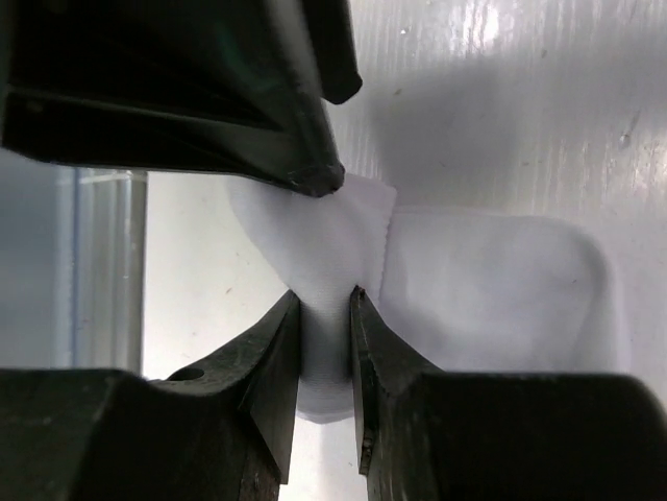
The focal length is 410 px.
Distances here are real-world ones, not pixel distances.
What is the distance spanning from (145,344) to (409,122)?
20.9cm

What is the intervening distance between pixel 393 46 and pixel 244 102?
0.328 ft

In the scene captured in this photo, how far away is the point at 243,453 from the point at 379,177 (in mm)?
122

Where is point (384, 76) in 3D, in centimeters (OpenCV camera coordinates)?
(1.7, -6.7, 16.1)

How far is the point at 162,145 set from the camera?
92mm

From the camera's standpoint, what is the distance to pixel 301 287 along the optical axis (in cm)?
13.0

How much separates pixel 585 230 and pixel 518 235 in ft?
0.06

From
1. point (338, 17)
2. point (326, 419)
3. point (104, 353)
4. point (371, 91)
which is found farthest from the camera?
point (104, 353)

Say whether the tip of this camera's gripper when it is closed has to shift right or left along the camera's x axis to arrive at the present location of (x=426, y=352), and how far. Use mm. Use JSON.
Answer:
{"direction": "right", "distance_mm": 37}

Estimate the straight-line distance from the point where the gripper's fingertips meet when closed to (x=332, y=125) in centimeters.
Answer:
7.5

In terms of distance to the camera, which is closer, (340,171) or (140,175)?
(340,171)

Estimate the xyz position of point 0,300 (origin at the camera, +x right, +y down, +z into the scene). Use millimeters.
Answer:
(-315, 47, 374)

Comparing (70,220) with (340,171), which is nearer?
(340,171)

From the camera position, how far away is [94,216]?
28.0 cm

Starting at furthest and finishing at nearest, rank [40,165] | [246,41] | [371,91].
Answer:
[40,165]
[371,91]
[246,41]

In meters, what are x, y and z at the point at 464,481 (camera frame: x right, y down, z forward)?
(0.009, 0.017, 0.029)

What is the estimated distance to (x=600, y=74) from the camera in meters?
0.12

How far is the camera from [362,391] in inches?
1.61

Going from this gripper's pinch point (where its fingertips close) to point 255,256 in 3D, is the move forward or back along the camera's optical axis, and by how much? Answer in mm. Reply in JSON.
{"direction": "forward", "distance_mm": 52}

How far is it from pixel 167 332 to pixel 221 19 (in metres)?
0.22

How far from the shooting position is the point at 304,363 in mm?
129

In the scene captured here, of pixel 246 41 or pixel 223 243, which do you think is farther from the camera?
pixel 223 243

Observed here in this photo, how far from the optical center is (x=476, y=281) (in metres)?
0.14

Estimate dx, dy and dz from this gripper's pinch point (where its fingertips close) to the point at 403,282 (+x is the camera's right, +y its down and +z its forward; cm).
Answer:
(2.9, -0.5, 0.9)

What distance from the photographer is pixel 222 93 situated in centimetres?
7.9

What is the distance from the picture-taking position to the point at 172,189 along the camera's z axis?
9.27 inches

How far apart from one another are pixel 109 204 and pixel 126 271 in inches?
1.88
